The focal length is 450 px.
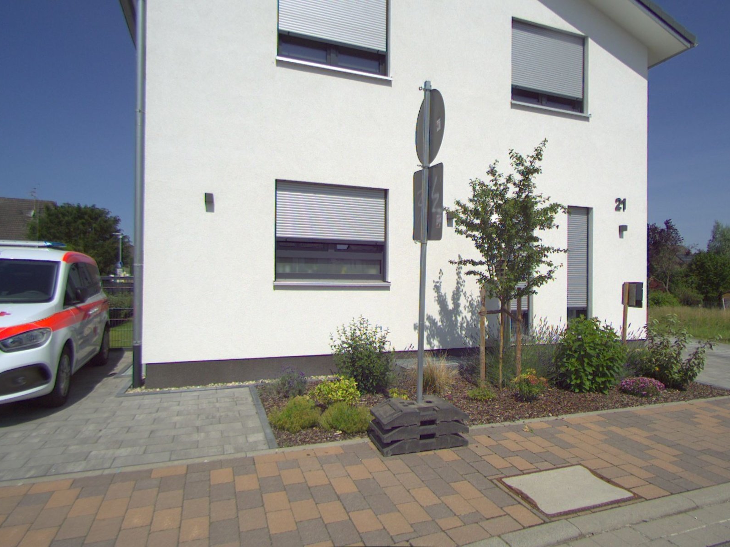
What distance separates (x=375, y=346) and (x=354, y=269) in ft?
5.68

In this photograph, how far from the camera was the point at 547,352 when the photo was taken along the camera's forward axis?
596 centimetres

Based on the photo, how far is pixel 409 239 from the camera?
3.75 m

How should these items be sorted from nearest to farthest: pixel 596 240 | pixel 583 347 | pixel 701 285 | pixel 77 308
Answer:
pixel 583 347
pixel 77 308
pixel 596 240
pixel 701 285

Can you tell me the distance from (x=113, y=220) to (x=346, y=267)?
3824cm

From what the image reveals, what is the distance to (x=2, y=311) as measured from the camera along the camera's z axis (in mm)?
4613

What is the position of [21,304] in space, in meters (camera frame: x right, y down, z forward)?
(-3.54, 0.31, 4.81)

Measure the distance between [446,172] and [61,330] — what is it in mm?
5610

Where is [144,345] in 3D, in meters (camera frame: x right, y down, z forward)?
(-2.74, 0.86, 5.71)

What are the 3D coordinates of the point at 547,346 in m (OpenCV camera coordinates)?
(2.51, 0.97, 6.05)

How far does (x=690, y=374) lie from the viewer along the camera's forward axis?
21.0 feet

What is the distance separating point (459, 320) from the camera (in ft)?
23.7

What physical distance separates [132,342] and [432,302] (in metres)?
4.22

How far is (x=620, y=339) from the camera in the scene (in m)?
6.94

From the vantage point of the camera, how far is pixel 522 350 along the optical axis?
20.1ft

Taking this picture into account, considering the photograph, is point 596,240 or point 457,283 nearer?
point 457,283

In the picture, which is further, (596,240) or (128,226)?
(596,240)

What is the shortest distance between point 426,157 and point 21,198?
57776mm

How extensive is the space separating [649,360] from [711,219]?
69526 mm

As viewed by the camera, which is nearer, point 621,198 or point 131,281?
point 131,281

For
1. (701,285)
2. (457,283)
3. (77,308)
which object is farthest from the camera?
(701,285)

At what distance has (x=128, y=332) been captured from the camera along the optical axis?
5.86 meters

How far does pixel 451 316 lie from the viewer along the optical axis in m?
7.15
